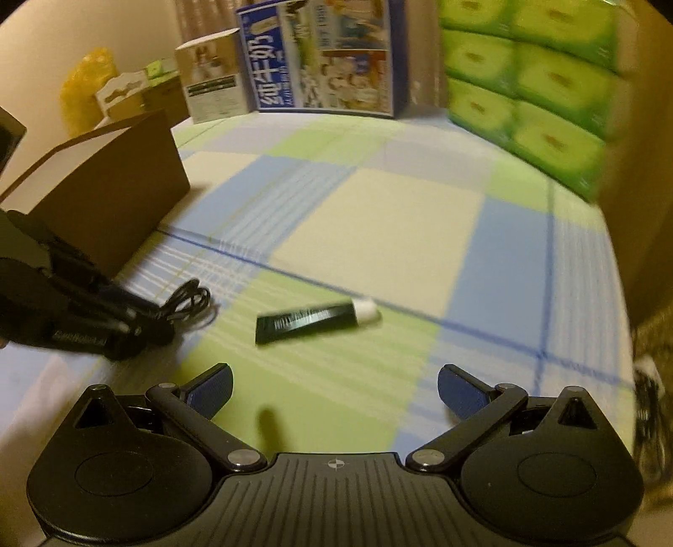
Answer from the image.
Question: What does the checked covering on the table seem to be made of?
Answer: Fabric or coated cloth

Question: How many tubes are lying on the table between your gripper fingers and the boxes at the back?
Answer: There is one tube on the table.

Question: The blue printed carton at (x=319, y=58) is how far from the small white box at (x=212, y=84) in cm?
Answer: 23.7

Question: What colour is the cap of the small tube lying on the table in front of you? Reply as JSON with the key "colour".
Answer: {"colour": "white"}

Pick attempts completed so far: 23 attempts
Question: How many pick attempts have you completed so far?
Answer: 23 attempts

